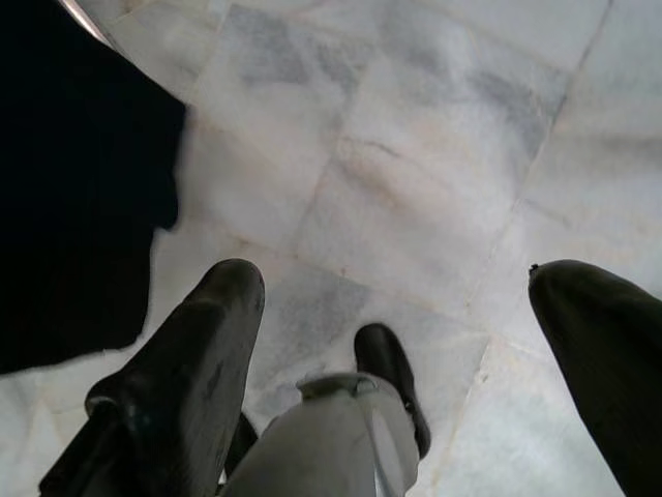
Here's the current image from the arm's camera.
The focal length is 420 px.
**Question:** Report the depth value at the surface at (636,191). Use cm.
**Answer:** Roughly 55.5 cm.

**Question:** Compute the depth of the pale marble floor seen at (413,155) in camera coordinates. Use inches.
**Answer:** Approximately 24.2 in.

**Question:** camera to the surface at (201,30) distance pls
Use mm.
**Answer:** The depth is 699 mm.

